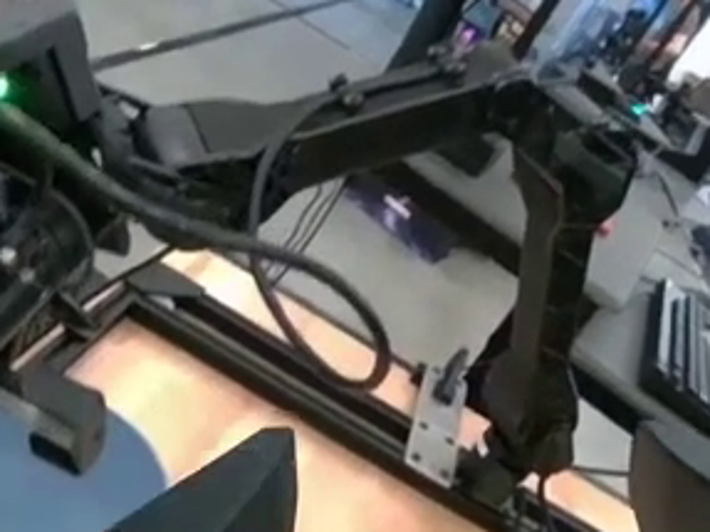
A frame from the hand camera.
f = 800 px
Operator: If I drew a straight line from the spot at x=152, y=506 to the spot at x=204, y=364, how long would it be, in millimetres?
Robot: approx 645 millimetres
Operator: Depth estimate for the spot at x=8, y=345, please. In millimetres, please.
Robot: 361 millimetres or so.
Operator: How far back from the lens is the spot at x=152, y=506, in millimetres?
Robot: It's roughly 79 millimetres from the lens.
Operator: Now find how far the spot at x=55, y=251 is from the spot at x=456, y=258. In millimetres, please.
Robot: Around 3182 millimetres, point to point.
Operator: How much further from the lens than the spot at x=55, y=251 is the spot at x=204, y=364, in millimetres?
Robot: Around 343 millimetres, I think.
Operator: The spot at x=590, y=147 — depth, in millimetres?
Robot: Maybe 492 millimetres.
